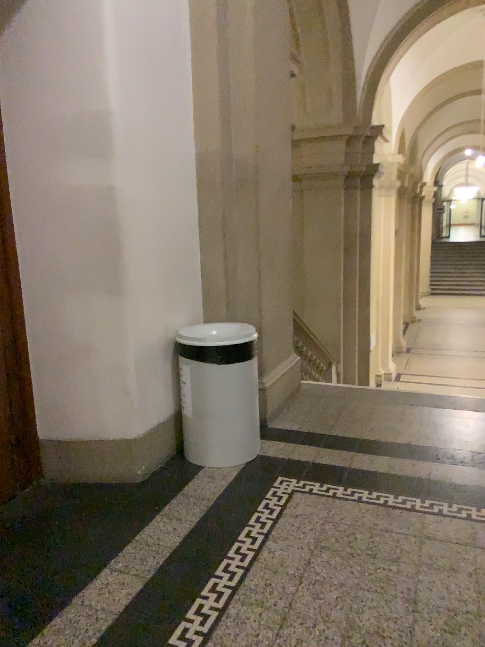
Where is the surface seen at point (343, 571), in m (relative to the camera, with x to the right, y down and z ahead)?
(0.38, 0.96, 2.00)

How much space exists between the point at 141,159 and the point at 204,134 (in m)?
0.62

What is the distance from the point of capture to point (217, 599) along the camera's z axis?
1889mm

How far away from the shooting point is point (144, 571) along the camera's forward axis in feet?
6.72

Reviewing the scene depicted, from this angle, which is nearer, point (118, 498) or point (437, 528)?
point (437, 528)

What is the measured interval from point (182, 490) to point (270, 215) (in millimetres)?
1856

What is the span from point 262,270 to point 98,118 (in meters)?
1.44

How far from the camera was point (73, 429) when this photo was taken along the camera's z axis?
2.78 m

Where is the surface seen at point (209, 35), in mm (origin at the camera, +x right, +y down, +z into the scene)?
(-181, -1595, 3033)

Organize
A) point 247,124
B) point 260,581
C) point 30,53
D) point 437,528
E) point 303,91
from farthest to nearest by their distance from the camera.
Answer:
point 303,91, point 247,124, point 30,53, point 437,528, point 260,581

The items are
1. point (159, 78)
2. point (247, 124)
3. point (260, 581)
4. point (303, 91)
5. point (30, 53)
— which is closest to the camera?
point (260, 581)

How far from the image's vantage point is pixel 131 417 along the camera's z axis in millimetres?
2752

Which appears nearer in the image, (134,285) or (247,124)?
(134,285)

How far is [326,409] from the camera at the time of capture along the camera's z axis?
12.3ft

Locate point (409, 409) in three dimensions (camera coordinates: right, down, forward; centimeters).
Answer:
(116, 64, 368)

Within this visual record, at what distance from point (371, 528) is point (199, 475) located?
0.95 m

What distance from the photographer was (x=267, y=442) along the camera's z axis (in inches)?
127

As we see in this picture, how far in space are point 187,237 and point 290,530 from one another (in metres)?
1.73

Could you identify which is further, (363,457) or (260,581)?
(363,457)

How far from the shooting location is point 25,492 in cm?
267

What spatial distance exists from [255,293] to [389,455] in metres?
1.27

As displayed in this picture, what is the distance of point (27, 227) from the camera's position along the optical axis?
2.60 meters

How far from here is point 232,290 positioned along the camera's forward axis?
3.37m
